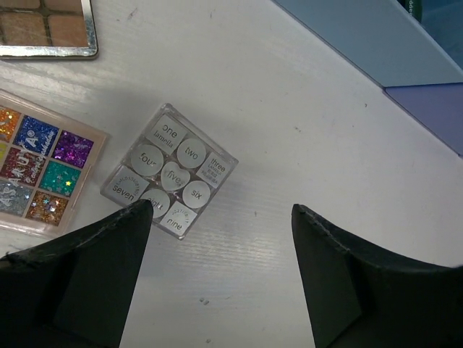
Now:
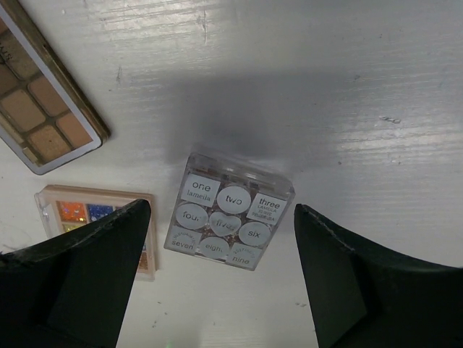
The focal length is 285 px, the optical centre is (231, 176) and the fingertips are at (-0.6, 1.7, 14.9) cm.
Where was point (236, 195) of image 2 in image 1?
[195, 148]
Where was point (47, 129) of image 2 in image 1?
[32, 16]
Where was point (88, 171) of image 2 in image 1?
[47, 81]
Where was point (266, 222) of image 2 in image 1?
[210, 183]
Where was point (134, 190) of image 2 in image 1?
[88, 122]
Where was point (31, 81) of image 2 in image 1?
out of view
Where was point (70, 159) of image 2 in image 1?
[42, 54]
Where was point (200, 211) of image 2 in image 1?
[158, 156]
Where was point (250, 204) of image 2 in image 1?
[203, 161]
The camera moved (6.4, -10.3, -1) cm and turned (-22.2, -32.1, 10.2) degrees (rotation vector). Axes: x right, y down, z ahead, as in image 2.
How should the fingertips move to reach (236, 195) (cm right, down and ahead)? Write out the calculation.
Match in image 1: (195, 148)
Lens distortion: small
Corrected for the turn = (195, 148) rotated by (22.2, 32.1, -10.2) degrees = (353, 6)
Parallax in y = 6 - 195 = -189 px
Pixels from centre = 6 - 176 = -170 px
Depth = (focal length × move down - pixels from centre × move ahead) / parallax = (285 × (-10.3) - (-170) × (-1)) / (-189) = (-2935.5 - 170) / (-189) = -3105.5 / (-189) = 16.4 cm
Right of the camera = (x - centre x) × depth / focal length = (236 - 231) × 16.4 / 285 = 0.3 cm
Down from the camera = (y - centre y) × depth / focal length = (195 - 176) × 16.4 / 285 = 1.1 cm
Offset = (right, down, depth) - fingertips = (0.3, 1.1, 16.4) - (-0.6, 1.7, 14.9) = (0.9, -0.6, 1.5) cm
Between the fingers? maybe
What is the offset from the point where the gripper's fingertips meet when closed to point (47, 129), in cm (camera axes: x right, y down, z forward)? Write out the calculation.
Match in image 1: (32, 16)
Lens distortion: small
Corrected for the turn = (32, 16) rotated by (22.2, 32.1, -10.2) degrees = (159, -77)
Parallax in y = -77 - 129 = -206 px
Pixels from centre = -77 - 176 = -253 px
Depth = (focal length × move down - pixels from centre × move ahead) / parallax = (285 × (-10.3) - (-253) × (-1)) / (-206) = (-2935.5 - 253) / (-206) = -3188.5 / (-206) = 15.5 cm
Right of the camera = (x - centre x) × depth / focal length = (47 - 231) × 15.5 / 285 = -10.0 cm
Down from the camera = (y - centre y) × depth / focal length = (129 - 176) × 15.5 / 285 = -2.6 cm
Offset = (right, down, depth) - fingertips = (-10.0, -2.6, 15.5) - (-0.6, 1.7, 14.9) = (-9.4, -4.3, 0.6) cm
Between the fingers? no
